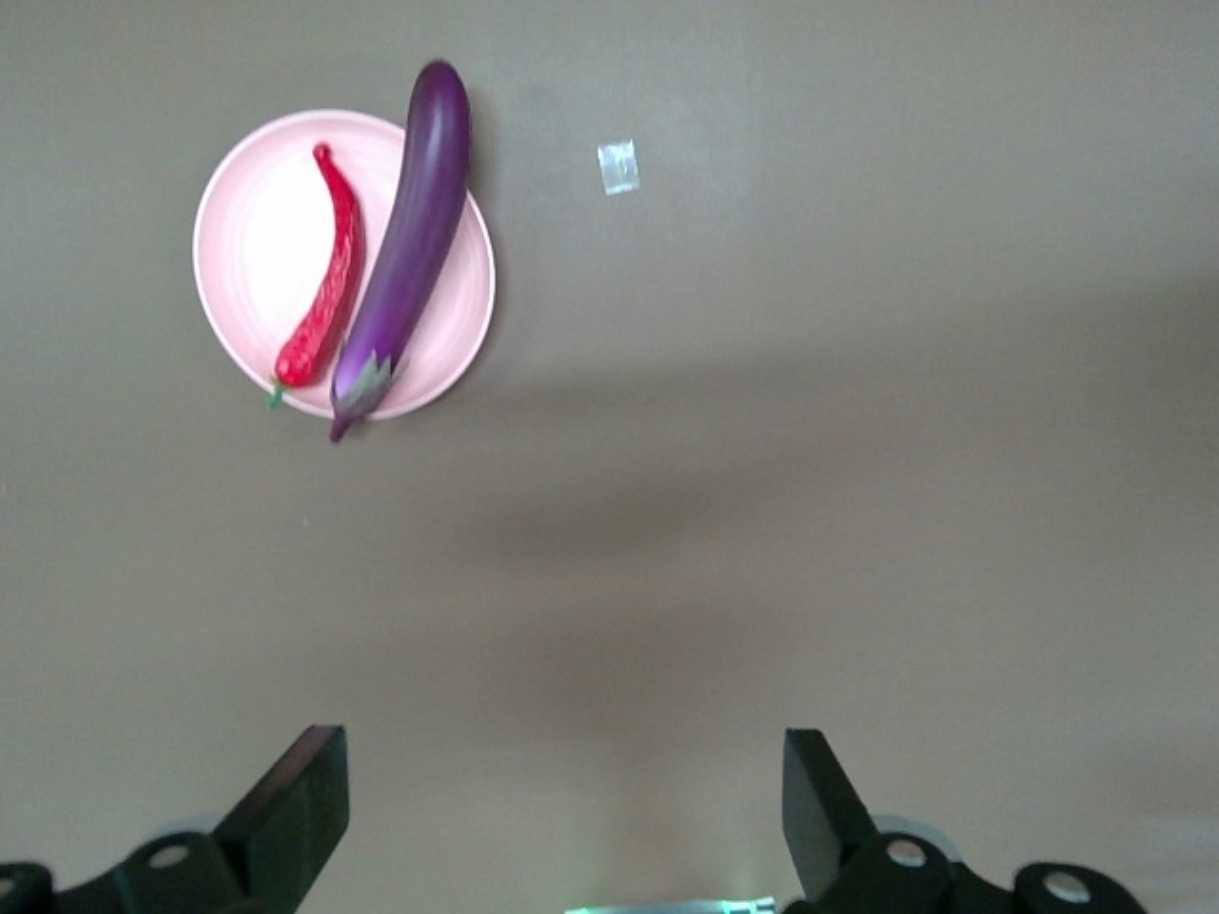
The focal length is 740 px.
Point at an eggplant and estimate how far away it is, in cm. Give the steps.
Location: (429, 200)
Opposite edges: (362, 417), (458, 76)
Size in pixels = sqrt((458 - 362)^2 + (417 - 76)^2) = 354 px
Actual size: about 22.2 cm
Distance = focal length * actual size / size in pixels = 740 * 22.2 / 354 = 46.4 cm
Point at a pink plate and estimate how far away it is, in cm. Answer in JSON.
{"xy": [263, 223], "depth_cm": 49.8}
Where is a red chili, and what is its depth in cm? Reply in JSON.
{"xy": [311, 347], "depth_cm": 49.4}
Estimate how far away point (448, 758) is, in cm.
63.3
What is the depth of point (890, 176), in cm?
50.1
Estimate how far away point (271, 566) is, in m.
0.577
